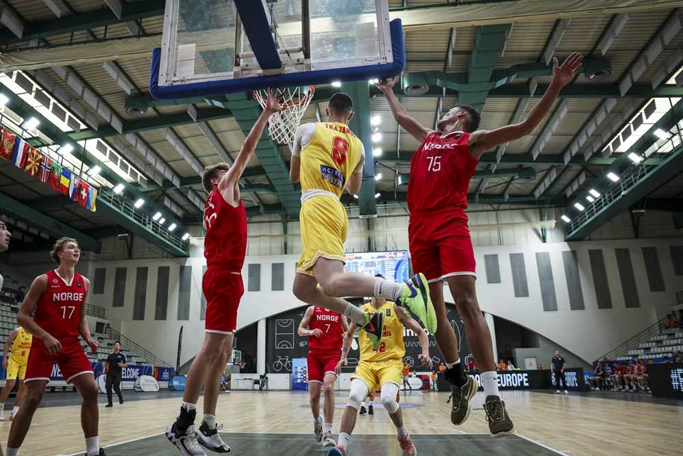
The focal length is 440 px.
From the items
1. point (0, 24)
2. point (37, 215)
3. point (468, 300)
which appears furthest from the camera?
point (37, 215)

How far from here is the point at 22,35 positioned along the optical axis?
477 inches

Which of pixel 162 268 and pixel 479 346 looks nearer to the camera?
pixel 479 346

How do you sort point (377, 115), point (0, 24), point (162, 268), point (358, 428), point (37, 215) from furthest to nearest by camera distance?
point (162, 268) → point (37, 215) → point (377, 115) → point (0, 24) → point (358, 428)

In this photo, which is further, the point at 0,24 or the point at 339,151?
the point at 0,24

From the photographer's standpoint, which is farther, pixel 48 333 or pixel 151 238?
pixel 151 238

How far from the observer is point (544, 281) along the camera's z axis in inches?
973

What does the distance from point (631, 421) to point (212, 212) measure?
784 centimetres

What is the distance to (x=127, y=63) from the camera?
13.9 meters

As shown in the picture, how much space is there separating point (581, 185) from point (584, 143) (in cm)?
557

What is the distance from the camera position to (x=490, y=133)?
328 cm

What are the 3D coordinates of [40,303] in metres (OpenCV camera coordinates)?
(-2.76, 0.70, 4.09)

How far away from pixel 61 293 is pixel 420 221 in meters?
3.38

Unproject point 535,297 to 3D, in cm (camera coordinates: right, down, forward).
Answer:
(1062, 382, 2439)

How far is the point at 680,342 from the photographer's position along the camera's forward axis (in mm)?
18594

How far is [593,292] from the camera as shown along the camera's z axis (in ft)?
80.0

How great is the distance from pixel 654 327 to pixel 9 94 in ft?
99.2

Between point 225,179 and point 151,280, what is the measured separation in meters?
26.0

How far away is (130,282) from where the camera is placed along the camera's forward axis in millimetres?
27500

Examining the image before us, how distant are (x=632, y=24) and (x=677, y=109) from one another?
484 centimetres

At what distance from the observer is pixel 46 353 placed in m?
3.87

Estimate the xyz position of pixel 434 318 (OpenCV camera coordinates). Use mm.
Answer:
(634, 613, 3025)

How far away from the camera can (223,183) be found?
390cm
